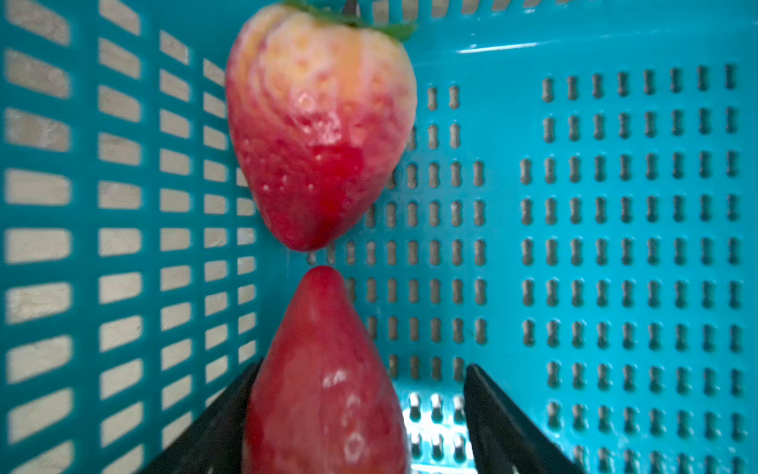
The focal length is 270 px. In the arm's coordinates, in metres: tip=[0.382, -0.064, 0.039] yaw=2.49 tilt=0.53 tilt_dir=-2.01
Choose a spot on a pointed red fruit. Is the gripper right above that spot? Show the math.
Pointed red fruit: at (324, 389)
Where the gripper would land: (361, 382)
Error right in the image: about -0.006 m
Error up in the image: about 0.010 m (measured parallel to the ground, though from here the point appears below the landing spot)
Image right, in the arm's axes = (cos(yaw), sin(yaw)) = (cos(2.49), sin(2.49)) = (-0.795, 0.606)
Image up, in the arm's axes = (-sin(yaw), cos(yaw)) = (-0.606, -0.795)
Move = error right * image right + error up * image up = -0.006 * (-0.795, 0.606) + 0.010 * (-0.606, -0.795) = (-0.001, -0.012) m
Target = tip + move = (0.382, -0.064) + (-0.001, -0.012) = (0.381, -0.076) m
Distance to move = sqrt((-0.001)^2 + (-0.012)^2) = 0.012 m
Lined up (within 0.02 m)? 0.012 < 0.02, so yes
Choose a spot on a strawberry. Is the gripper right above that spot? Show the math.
Strawberry: at (320, 136)
Where the gripper would land: (361, 382)
Error right in the image: about -0.008 m
Error up in the image: about 0.073 m
Image right, in the arm's axes = (cos(yaw), sin(yaw)) = (cos(2.49), sin(2.49)) = (-0.795, 0.606)
Image up, in the arm's axes = (-sin(yaw), cos(yaw)) = (-0.606, -0.795)
Move = error right * image right + error up * image up = -0.008 * (-0.795, 0.606) + 0.073 * (-0.606, -0.795) = (-0.038, -0.063) m
Target = tip + move = (0.382, -0.064) + (-0.038, -0.063) = (0.344, -0.127) m
Distance to move = sqrt((-0.038)^2 + (-0.063)^2) = 0.074 m
Lined up (within 0.02 m)? 0.074 >= 0.02, so no
